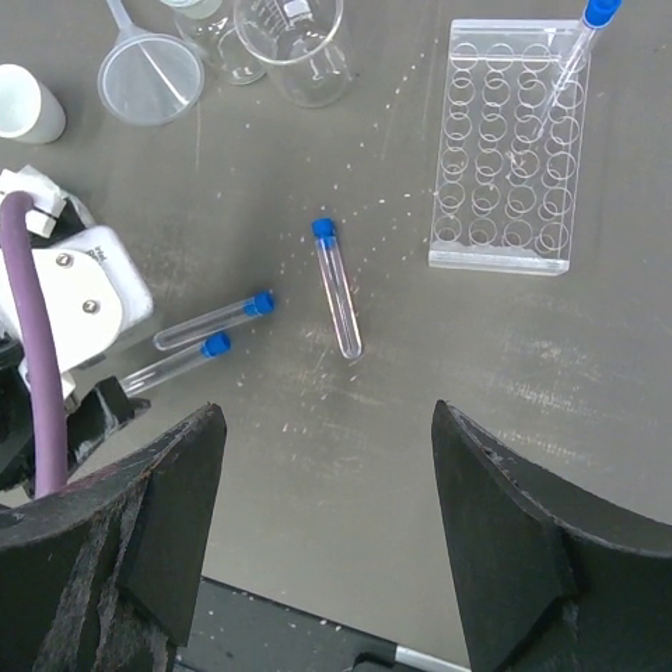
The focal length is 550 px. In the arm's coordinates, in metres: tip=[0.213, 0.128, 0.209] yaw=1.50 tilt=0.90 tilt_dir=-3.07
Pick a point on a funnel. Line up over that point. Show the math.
Funnel: at (149, 77)
Spot straight below the gripper: (387, 379)
Error right in the image ~ -0.142 m
Error up in the image ~ 0.184 m
Image right, in the arm's axes = (cos(yaw), sin(yaw)) = (cos(1.50), sin(1.50)) = (0.071, 0.997)
Image up, in the arm's axes = (-sin(yaw), cos(yaw)) = (-0.997, 0.071)
Move = error right * image right + error up * image up = -0.142 * (0.071, 0.997) + 0.184 * (-0.997, 0.071) = (-0.194, -0.129) m
Goal = tip + move = (0.213, 0.128) + (-0.194, -0.129) = (0.019, -0.001) m
Length of the move = sqrt((-0.194)**2 + (-0.129)**2) = 0.233 m
Lined up already (within 0.02 m)? 0.233 >= 0.02, so no
